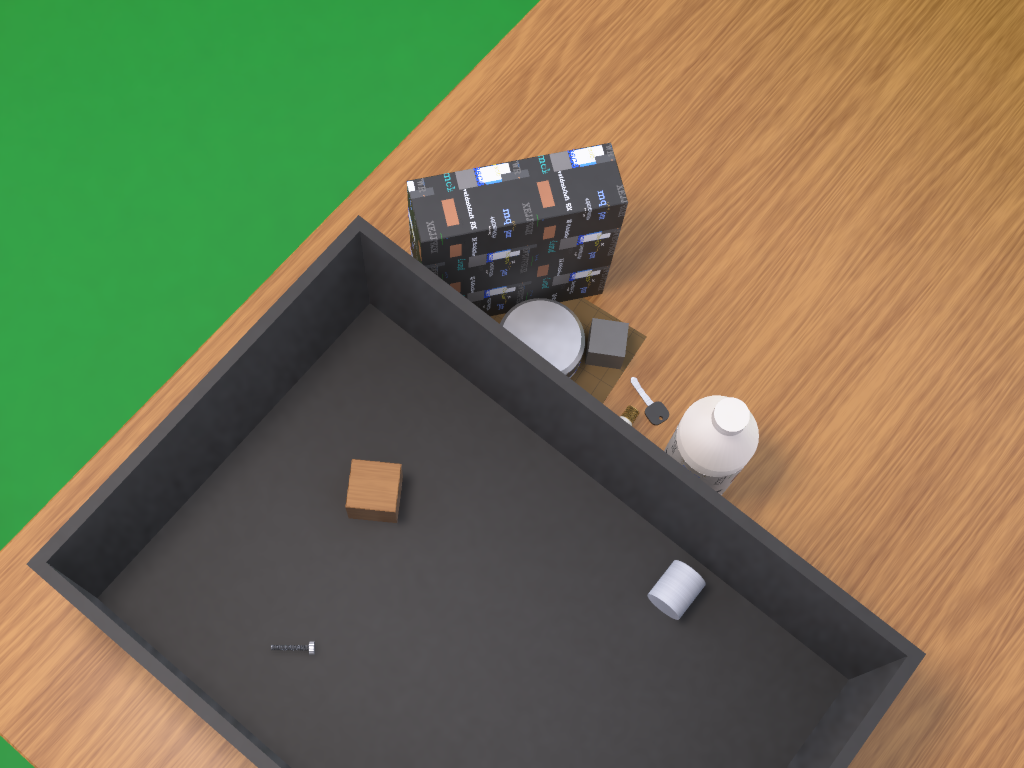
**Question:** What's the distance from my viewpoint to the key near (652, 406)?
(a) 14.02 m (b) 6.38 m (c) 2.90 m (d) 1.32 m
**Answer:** d

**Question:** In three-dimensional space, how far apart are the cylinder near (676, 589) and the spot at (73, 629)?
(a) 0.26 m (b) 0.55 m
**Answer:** b

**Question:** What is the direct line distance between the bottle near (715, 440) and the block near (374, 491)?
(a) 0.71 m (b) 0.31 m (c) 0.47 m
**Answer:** b

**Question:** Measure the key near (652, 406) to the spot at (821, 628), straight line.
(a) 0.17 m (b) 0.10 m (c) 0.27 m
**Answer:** c

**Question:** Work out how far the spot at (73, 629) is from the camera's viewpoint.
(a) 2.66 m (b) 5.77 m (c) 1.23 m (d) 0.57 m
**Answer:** c

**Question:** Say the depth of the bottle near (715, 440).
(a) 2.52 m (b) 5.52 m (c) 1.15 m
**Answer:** c

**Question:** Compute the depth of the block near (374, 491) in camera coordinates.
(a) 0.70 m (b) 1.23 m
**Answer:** b

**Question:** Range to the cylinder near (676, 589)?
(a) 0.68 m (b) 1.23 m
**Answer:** b

